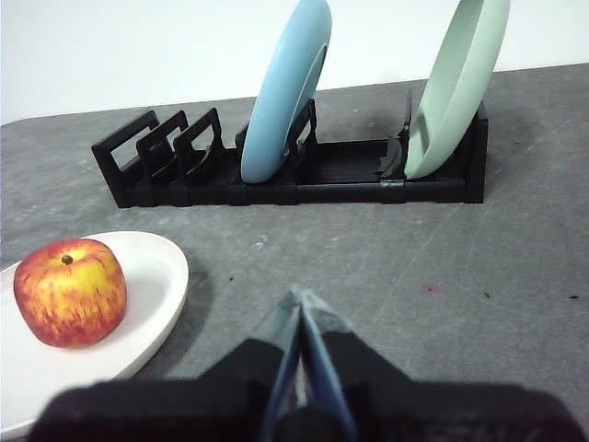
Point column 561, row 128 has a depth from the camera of 48.4 centimetres.
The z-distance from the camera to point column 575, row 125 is 48.5 centimetres.
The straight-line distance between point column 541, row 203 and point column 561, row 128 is 17.2 centimetres.
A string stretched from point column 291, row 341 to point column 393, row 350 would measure 18.2 centimetres.
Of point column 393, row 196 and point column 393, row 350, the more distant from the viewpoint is point column 393, row 196.
